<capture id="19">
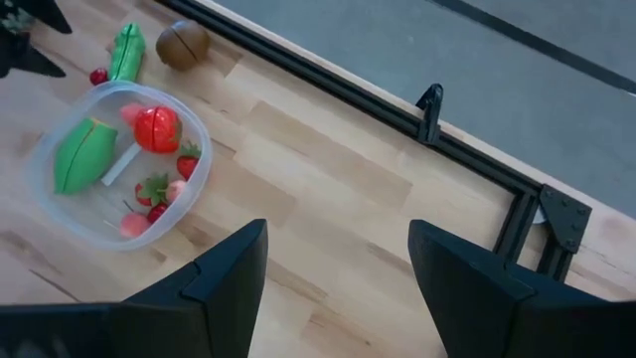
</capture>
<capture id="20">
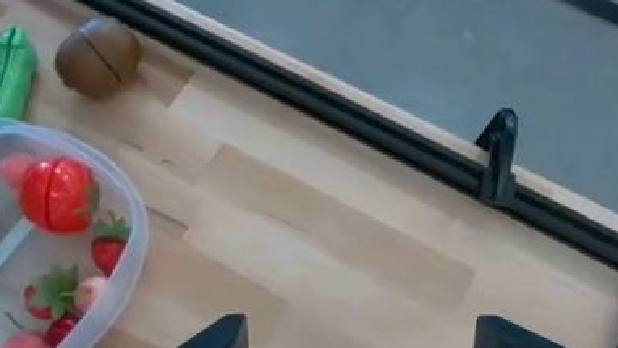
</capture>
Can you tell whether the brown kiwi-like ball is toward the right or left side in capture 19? left
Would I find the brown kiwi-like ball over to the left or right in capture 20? left
